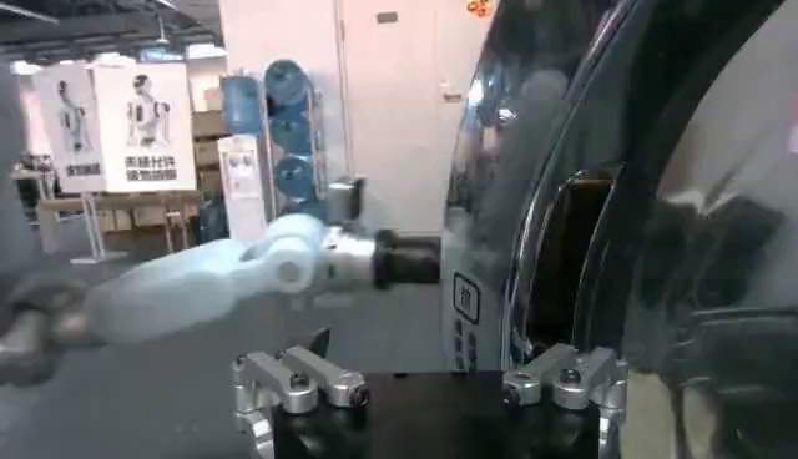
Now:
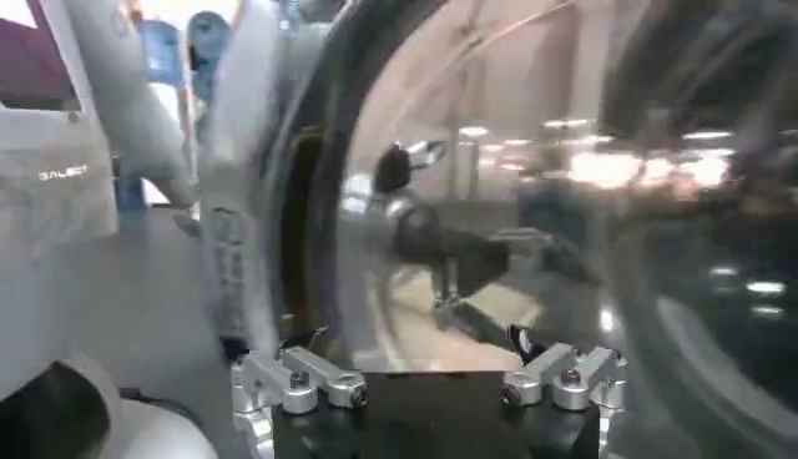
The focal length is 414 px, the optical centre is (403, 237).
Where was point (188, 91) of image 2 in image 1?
[267, 138]
